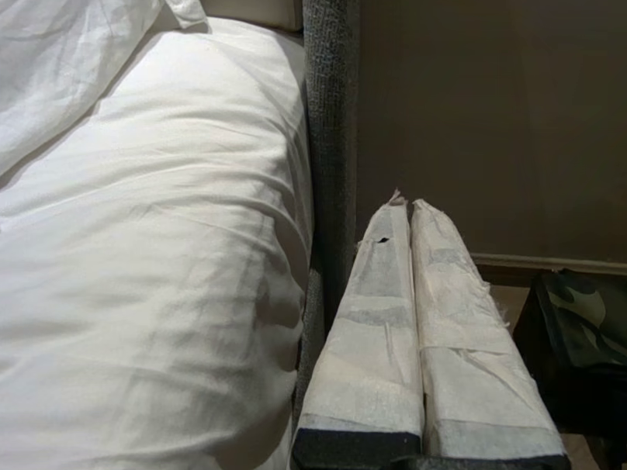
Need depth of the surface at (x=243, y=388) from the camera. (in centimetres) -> 31.8
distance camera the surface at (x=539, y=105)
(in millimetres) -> 760
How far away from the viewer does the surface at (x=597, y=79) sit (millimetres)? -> 717
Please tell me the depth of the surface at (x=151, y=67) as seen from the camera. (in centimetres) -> 47.7
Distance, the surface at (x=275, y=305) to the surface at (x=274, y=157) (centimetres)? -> 12.6
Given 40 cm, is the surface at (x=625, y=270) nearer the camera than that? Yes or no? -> no
